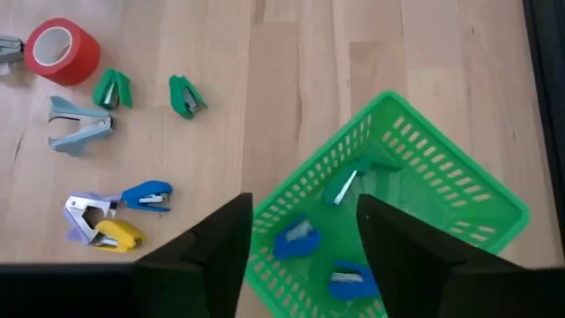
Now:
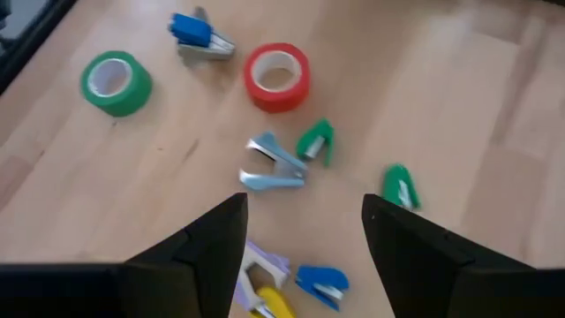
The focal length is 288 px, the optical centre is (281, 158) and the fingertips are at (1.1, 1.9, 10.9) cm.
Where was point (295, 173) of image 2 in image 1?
[99, 123]
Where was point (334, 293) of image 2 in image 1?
[155, 199]
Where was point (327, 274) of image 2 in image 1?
[145, 187]
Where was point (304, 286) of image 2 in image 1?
[132, 206]
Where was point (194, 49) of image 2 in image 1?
out of view
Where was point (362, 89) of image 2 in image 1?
[141, 31]
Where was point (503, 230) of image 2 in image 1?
[280, 94]
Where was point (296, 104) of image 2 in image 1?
[92, 70]
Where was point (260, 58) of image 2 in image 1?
[37, 41]
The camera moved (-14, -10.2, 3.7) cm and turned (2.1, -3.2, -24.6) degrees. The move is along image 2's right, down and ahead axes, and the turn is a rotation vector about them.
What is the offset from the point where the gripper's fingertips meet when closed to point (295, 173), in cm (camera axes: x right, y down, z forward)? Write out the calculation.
Match in image 1: (99, 123)
Lens distortion: small
Corrected for the turn = (99, 123) rotated by (-2.1, 3.2, 24.6) degrees = (149, 68)
Shift in x = 149 - 295 = -146 px
Pixels from centre = 149 - 281 = -132 px
Depth = (focal length * move right - pixels from centre * move ahead) / shift = (288 * (-14) - (-132) * 3.7) / (-146) = (-4032 - (-488.4)) / (-146) = -3543.6 / (-146) = 24.3 cm
Right of the camera = (x - centre x) * depth / focal length = (295 - 281) * 24.3 / 288 = 1.2 cm
Down from the camera = (y - centre y) * depth / focal length = (173 - 158) * 24.3 / 288 = 1.3 cm
From the fingertips = (right, down, depth) - fingertips = (1.2, 1.3, 24.3) - (1.1, 1.9, 10.9) = (0.1, -0.6, 13.4) cm
Between the fingers? no
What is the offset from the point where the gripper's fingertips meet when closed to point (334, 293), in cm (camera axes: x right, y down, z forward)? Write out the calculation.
Match in image 1: (155, 199)
Lens distortion: small
Corrected for the turn = (155, 199) rotated by (-2.1, 3.2, 24.6) degrees = (165, 157)
Shift in x = 165 - 334 = -169 px
Pixels from centre = 165 - 281 = -116 px
Depth = (focal length * move right - pixels from centre * move ahead) / shift = (288 * (-14) - (-116) * 3.7) / (-169) = (-4032 - (-429.2)) / (-169) = -3602.8 / (-169) = 21.3 cm
Right of the camera = (x - centre x) * depth / focal length = (334 - 281) * 21.3 / 288 = 3.9 cm
Down from the camera = (y - centre y) * depth / focal length = (293 - 158) * 21.3 / 288 = 10.0 cm
From the fingertips = (right, down, depth) - fingertips = (3.9, 10.0, 21.3) - (1.1, 1.9, 10.9) = (2.8, 8.1, 10.4) cm
Between the fingers? no
